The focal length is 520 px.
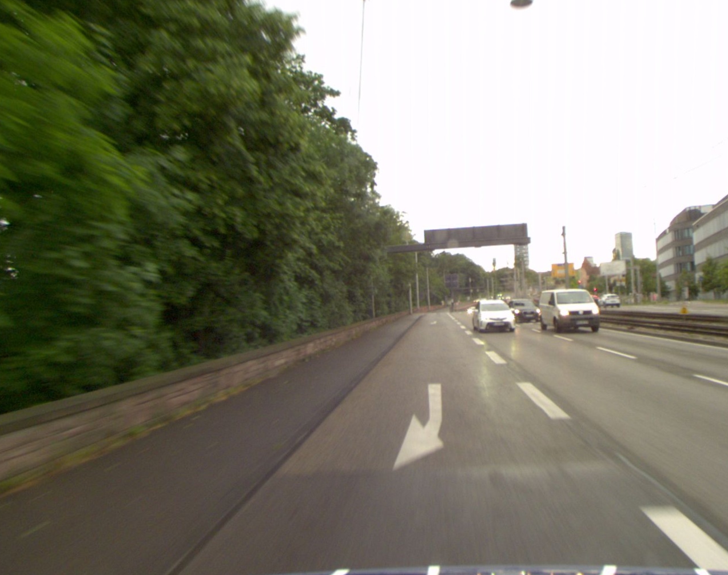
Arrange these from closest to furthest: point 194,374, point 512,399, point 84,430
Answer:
point 84,430 → point 512,399 → point 194,374

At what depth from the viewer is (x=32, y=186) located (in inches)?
241

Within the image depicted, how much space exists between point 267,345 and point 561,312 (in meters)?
13.9

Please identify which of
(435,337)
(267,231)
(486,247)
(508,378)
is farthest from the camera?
(486,247)

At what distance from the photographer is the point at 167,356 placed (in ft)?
34.4

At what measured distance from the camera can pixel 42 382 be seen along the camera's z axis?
6710 millimetres

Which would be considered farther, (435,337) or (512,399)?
(435,337)

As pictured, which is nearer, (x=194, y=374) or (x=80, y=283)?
(x=80, y=283)

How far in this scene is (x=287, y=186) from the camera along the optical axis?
469 inches

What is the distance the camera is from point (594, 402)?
781 cm

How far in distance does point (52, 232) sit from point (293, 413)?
172 inches

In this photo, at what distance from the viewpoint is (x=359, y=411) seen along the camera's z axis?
8.22m

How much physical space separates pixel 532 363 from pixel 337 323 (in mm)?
10372

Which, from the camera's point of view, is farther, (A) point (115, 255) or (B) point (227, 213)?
(B) point (227, 213)

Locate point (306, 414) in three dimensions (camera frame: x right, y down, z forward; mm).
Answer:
(-782, 1891, 7820)

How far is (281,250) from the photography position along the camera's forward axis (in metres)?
11.9

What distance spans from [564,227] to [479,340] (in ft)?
94.3

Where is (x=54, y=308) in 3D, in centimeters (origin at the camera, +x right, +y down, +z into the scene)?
(-401, 30, 753)

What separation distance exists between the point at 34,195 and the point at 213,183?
4.60 meters

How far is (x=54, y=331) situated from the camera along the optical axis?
23.2 ft

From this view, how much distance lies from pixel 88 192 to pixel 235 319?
5.46 meters

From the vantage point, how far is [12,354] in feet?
25.4

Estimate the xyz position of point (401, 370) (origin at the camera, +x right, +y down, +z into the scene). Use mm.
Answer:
(1023, 2073, 12897)
